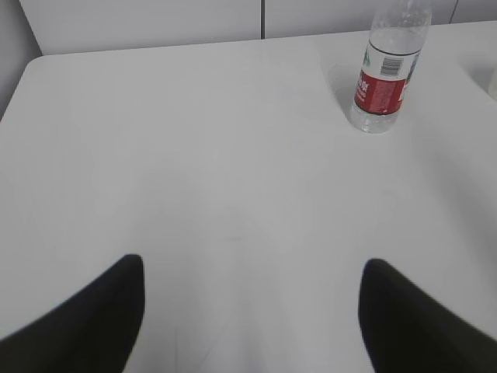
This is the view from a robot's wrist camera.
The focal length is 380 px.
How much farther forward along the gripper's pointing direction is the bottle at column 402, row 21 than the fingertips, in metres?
0.344 m.

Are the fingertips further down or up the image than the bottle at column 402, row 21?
Down.

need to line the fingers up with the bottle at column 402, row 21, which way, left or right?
Right.

